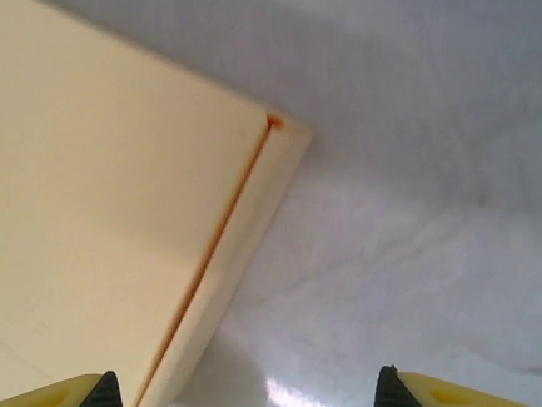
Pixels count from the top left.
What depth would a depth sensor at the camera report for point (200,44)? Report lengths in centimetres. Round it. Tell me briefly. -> Roughly 17 centimeters.
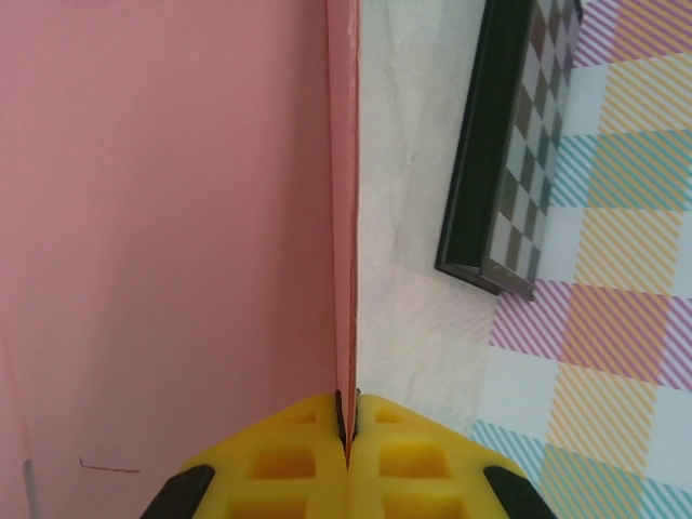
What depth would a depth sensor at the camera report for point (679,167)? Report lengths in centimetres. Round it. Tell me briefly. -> Roughly 43 centimeters.
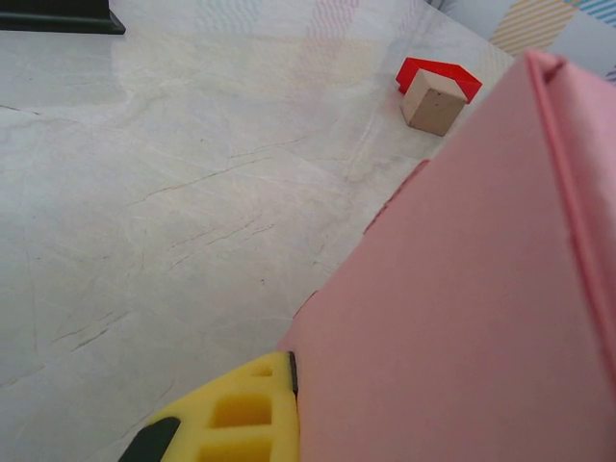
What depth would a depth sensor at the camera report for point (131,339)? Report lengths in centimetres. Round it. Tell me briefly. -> Roughly 11 centimeters.
